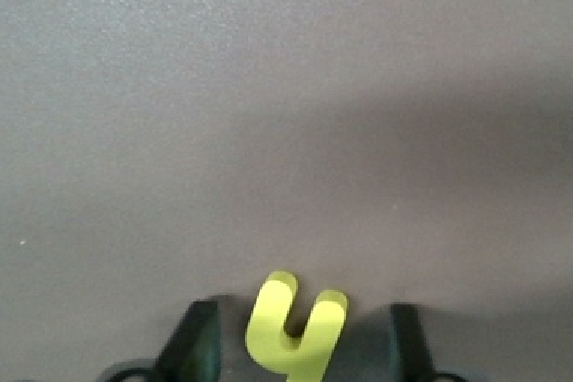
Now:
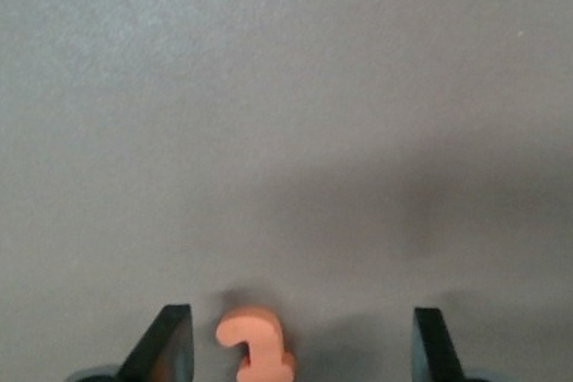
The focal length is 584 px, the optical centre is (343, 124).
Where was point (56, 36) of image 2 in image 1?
out of view
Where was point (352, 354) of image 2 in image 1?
out of view
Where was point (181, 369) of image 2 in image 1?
on the gripper
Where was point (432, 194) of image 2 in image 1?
out of view
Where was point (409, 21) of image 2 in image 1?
[118, 346]
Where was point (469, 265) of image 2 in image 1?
out of view
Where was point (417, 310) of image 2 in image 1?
on the gripper
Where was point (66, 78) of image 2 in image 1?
out of view
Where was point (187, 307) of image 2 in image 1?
on the gripper
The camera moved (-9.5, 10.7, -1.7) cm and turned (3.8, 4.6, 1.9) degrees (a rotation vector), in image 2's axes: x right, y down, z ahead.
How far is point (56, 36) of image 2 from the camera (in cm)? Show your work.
In image 1: out of view, so can't triangulate
Depth ≈ 17.5 cm
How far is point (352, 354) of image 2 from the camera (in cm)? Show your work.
In image 1: out of view, so can't triangulate
Depth ≈ 17.9 cm
